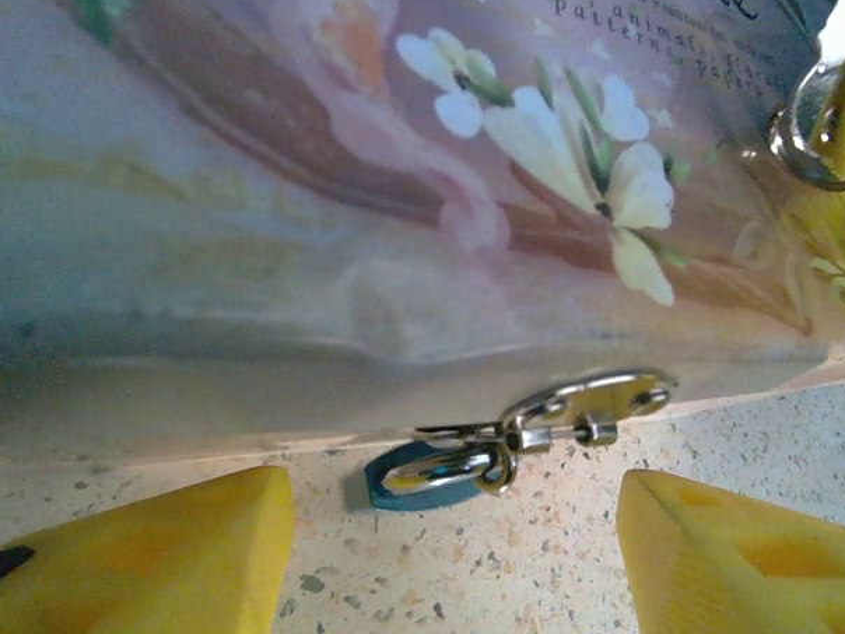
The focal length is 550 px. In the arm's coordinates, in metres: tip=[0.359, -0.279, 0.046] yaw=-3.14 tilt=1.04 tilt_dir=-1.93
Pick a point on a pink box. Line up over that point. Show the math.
Pink box: at (281, 172)
Going straight down, the gripper lands at: (377, 512)
Error right in the picture ≈ -0.045 m
Error up in the picture ≈ 0.013 m
Picture right, in the arm's axes = (cos(yaw), sin(yaw)) = (cos(-3.14), sin(-3.14)) = (-1.000, -0.002)
Picture up, in the arm's axes = (-sin(yaw), cos(yaw)) = (0.002, -1.000)
Move = error right * picture right + error up * picture up = -0.045 * (-1.000, -0.002) + 0.013 * (0.002, -1.000) = (0.045, -0.013) m
New position = tip + move = (0.359, -0.279) + (0.045, -0.013) = (0.404, -0.292) m
Length of the move = sqrt(0.045^2 + (-0.013)^2) = 0.047 m
Lined up before the move (within 0.02 m)? 0.047 >= 0.02, so no
